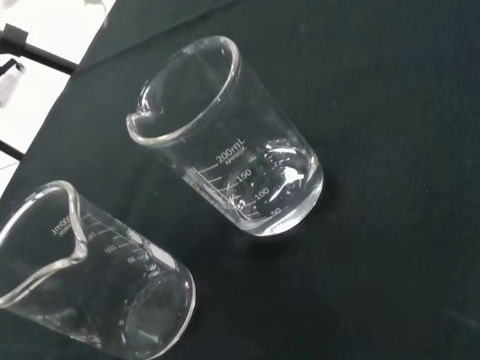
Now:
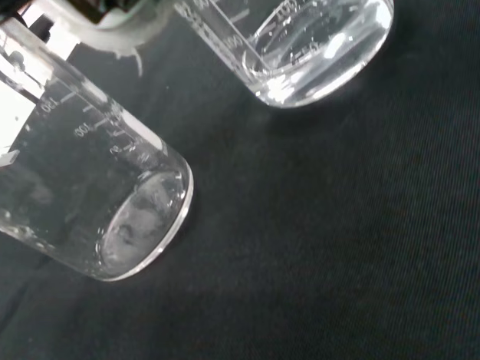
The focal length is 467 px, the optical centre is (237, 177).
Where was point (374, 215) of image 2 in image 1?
[321, 326]
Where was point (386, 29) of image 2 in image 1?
[319, 191]
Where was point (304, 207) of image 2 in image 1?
[278, 316]
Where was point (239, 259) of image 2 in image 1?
[238, 351]
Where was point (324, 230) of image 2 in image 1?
[293, 334]
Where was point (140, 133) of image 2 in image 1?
[160, 260]
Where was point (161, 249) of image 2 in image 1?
[176, 340]
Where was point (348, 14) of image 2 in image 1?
[297, 187]
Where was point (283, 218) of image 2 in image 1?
[265, 323]
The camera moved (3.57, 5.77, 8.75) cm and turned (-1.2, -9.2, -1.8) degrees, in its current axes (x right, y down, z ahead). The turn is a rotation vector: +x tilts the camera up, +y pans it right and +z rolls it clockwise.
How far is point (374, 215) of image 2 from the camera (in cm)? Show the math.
In image 1: (321, 326)
Lens distortion: small
Without the rotation = (321, 326) rotated by (1.2, 9.2, 1.8) degrees = (396, 325)
Shift in y = 325 - 215 = 110 px
Pixels from centre = 325 - 177 = 148 px
Depth = (focal length × move down - pixels from centre × move ahead) / shift = (467 × 5.77 - 148 × 8.75) / 110 = (2694.59 - 1295) / 110 = 1399.59 / 110 = 12.7 cm
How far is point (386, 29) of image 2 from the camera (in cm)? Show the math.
In image 1: (319, 191)
Lens distortion: small
Without the rotation = (319, 191) rotated by (1.2, 9.2, 1.8) degrees = (399, 185)
Shift in y = 185 - 29 = 156 px
Pixels from centre = 185 - 177 = 8 px
Depth = (focal length × move down - pixels from centre × move ahead) / shift = (467 × 5.77 - 8 × 8.75) / 156 = (2694.59 - 70) / 156 = 2624.59 / 156 = 16.8 cm
